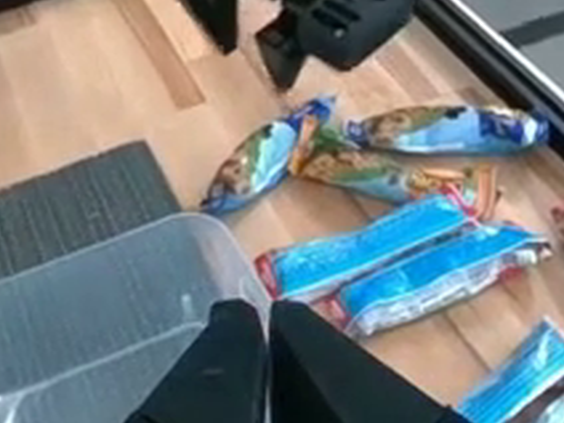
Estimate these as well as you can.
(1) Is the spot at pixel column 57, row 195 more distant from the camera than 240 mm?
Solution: Yes
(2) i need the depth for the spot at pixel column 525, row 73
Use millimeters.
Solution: It's roughly 619 mm from the lens.
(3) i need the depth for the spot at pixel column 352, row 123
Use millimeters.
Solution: Maybe 596 mm.
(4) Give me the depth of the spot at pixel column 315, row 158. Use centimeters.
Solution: Looks like 56.8 cm.
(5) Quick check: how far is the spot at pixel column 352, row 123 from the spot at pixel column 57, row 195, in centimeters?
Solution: About 20.7 cm.
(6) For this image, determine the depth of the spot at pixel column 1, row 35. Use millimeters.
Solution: Somewhere near 716 mm.
